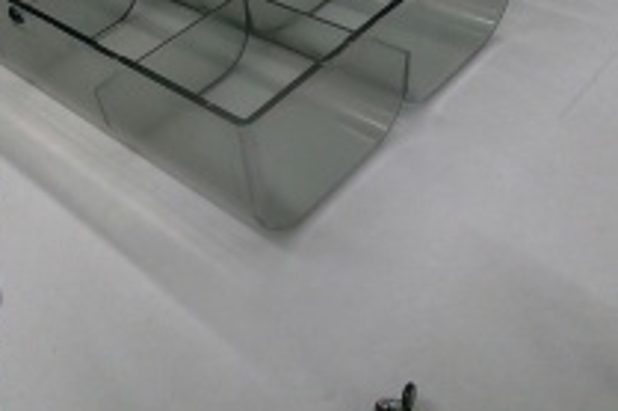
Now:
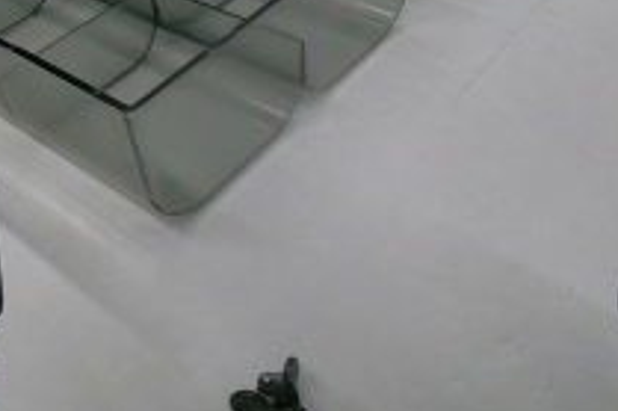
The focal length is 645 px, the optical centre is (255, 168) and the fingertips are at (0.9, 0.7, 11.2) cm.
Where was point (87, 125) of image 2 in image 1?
[192, 137]
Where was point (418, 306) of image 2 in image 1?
[537, 332]
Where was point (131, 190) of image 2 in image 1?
[233, 204]
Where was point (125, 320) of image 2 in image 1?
[228, 337]
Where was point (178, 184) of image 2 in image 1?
[280, 199]
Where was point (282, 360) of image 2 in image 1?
[399, 385]
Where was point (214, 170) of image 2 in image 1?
[314, 184]
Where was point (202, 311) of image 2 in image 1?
[308, 331]
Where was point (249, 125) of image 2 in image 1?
[351, 138]
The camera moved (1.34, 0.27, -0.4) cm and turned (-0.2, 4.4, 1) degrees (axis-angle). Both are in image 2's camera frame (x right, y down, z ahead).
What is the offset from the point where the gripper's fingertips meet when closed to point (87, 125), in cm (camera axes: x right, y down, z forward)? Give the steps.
Same point in image 1: (192, 137)
Lens distortion: small
Corrected for the turn = (192, 137) rotated by (0.2, -4.4, -1) degrees = (141, 136)
Shift in x = 141 - 87 = 54 px
Pixels from centre = 141 - 255 = -114 px
Depth = (focal length * move right - pixels from centre * move ahead) / shift = (645 * 1.34 - (-114) * (-0.4)) / 54 = (864.3 - 45.6) / 54 = 818.7 / 54 = 15.2 cm
Right of the camera = (x - centre x) * depth / focal length = (87 - 255) * 15.2 / 645 = -4.0 cm
Down from the camera = (y - centre y) * depth / focal length = (125 - 168) * 15.2 / 645 = -1.0 cm
Offset = (right, down, depth) - fingertips = (-4.0, -1.0, 15.2) - (0.9, 0.7, 11.2) = (-4.9, -1.7, 4.0) cm
Between the fingers? no
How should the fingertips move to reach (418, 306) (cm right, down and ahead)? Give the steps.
Same point in image 1: (537, 332)
Lens distortion: small
Corrected for the turn = (537, 332) rotated by (0.2, -4.4, -1) degrees = (482, 320)
Shift in x = 482 - 418 = 64 px
Pixels from centre = 482 - 255 = 227 px
Depth = (focal length * move right - pixels from centre * move ahead) / shift = (645 * 1.34 - 227 * (-0.4)) / 64 = (864.3 - (-90.8)) / 64 = 955.1 / 64 = 14.9 cm
Right of the camera = (x - centre x) * depth / focal length = (418 - 255) * 14.9 / 645 = 3.8 cm
Down from the camera = (y - centre y) * depth / focal length = (306 - 168) * 14.9 / 645 = 3.2 cm
Offset = (right, down, depth) - fingertips = (3.8, 3.2, 14.9) - (0.9, 0.7, 11.2) = (2.9, 2.5, 3.7) cm
Between the fingers? no
